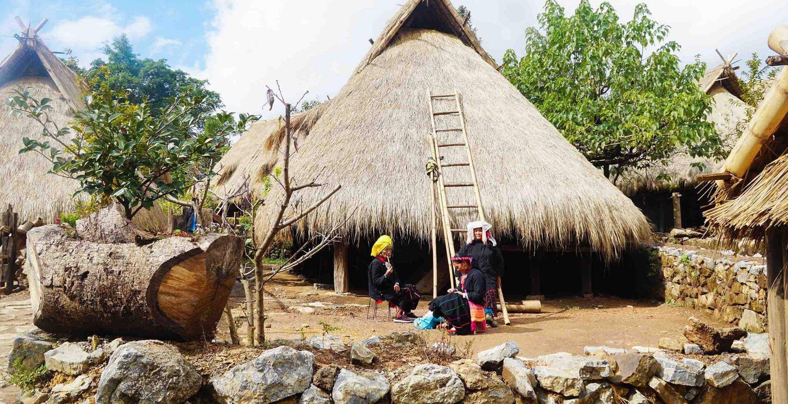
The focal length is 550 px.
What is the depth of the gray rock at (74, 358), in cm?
351.8
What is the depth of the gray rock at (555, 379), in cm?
368.4
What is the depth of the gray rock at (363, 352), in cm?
359.2
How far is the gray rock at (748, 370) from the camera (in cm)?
405.9
